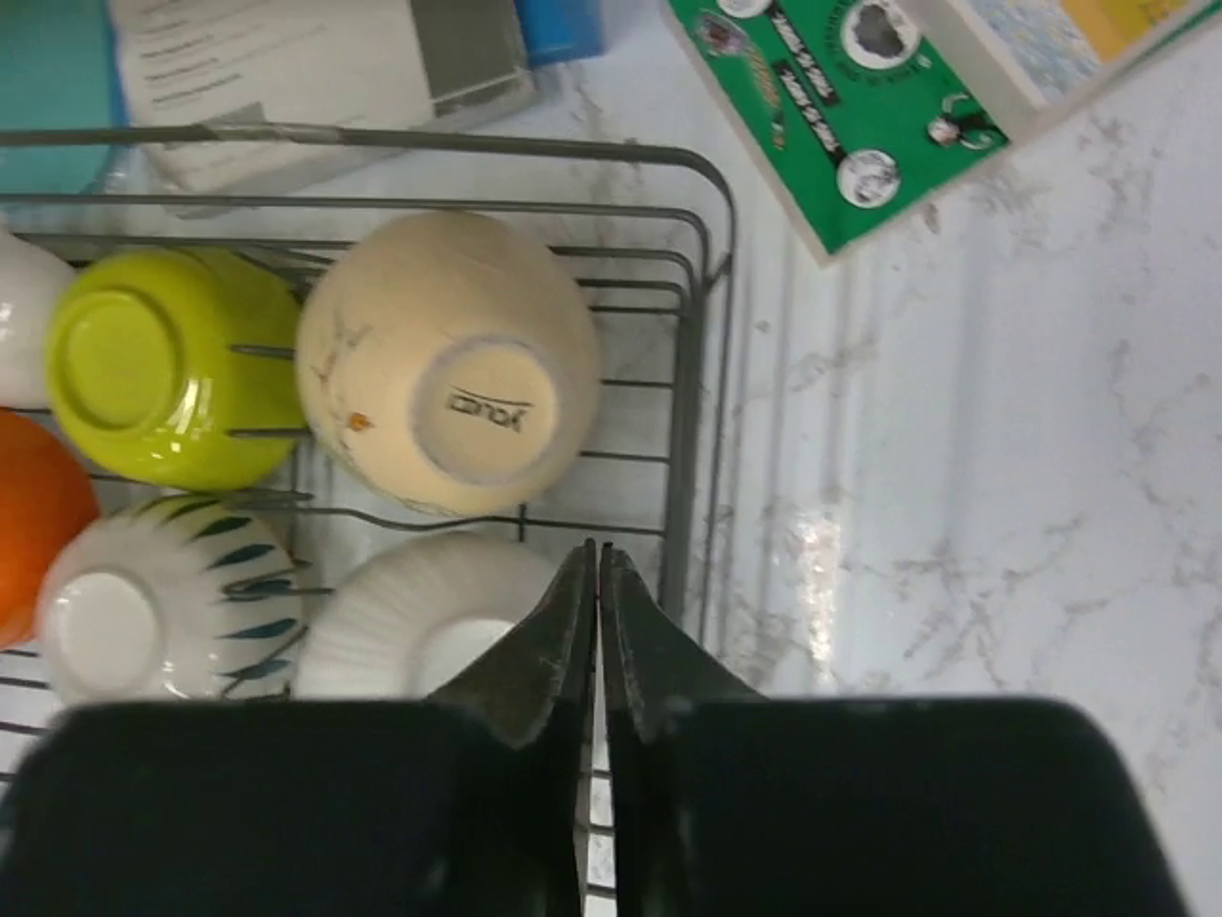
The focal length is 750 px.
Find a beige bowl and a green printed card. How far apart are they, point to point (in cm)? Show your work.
Beige bowl: at (447, 339), depth ≈ 21.9 cm
Green printed card: at (860, 115), depth ≈ 29.0 cm
Offset across the image ≈ 17.6 cm
Depth offset = 29.0 − 21.9 = 7.1 cm
Total distance = √(offset across the image² + depth offset²) = √(17.6² + 7.1²) = 19.0 cm
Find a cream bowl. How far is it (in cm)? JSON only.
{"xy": [163, 602], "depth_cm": 29.1}
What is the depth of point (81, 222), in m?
0.376
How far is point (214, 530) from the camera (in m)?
0.310
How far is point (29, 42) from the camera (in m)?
0.362
